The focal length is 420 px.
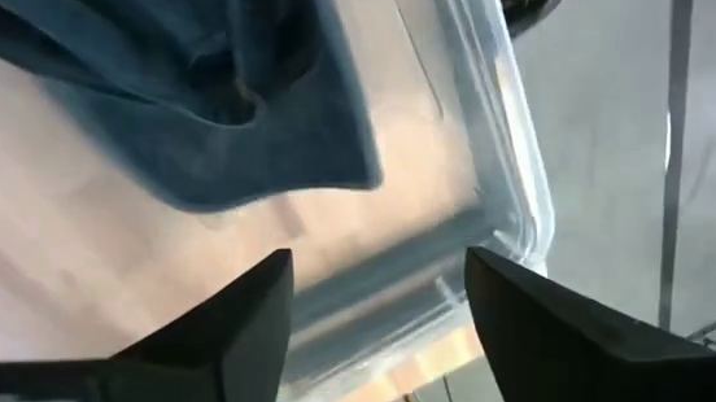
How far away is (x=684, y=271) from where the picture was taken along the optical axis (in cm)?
198.1

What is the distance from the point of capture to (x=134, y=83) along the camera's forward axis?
0.22 metres

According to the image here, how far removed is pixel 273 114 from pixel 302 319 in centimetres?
17.4

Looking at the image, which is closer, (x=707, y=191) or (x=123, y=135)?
(x=123, y=135)

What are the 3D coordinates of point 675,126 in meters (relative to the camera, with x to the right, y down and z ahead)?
(1.149, -0.271, 1.540)

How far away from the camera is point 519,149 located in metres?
0.33

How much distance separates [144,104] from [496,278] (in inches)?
8.83

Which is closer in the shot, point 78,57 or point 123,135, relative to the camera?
point 78,57

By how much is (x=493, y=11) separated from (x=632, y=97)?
1.46 meters

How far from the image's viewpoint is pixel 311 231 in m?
0.32

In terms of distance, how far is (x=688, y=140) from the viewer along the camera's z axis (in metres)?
1.59

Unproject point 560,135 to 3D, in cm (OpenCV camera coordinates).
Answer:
(67.7, -21.9, 142.0)

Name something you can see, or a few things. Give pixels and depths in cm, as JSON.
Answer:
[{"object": "hat", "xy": [286, 143], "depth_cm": 27.2}]

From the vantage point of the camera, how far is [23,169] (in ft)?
0.80

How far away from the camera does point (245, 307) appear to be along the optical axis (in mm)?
73

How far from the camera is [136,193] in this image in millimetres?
268

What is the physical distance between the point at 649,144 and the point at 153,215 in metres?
1.76

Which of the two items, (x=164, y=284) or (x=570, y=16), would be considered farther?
(x=570, y=16)
